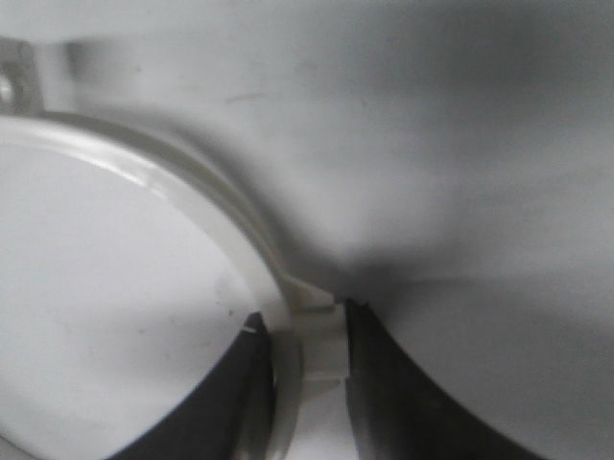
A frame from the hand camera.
What is the depth value of the point at (x=404, y=265)? No need to be exact.
Somewhere near 123 millimeters.
What's the distance from my viewpoint to the point at (x=292, y=103)? No need to be exact.
The camera is 118 millimeters from the point at (x=292, y=103).
What's the distance from my viewpoint to the point at (x=407, y=293)? No need to be exact.
It's about 125 millimeters away.
Tell me the distance between the point at (x=240, y=222) and the point at (x=407, y=293). No need to be exact.
Close to 48 millimeters.
Compared with the point at (x=240, y=222), is the point at (x=29, y=438) closer to the camera? Reply YES or NO.
NO
If I drew a straight line from the point at (x=497, y=220) to the point at (x=474, y=402), how long would it be? No need to be exact.
Roughly 51 millimeters.
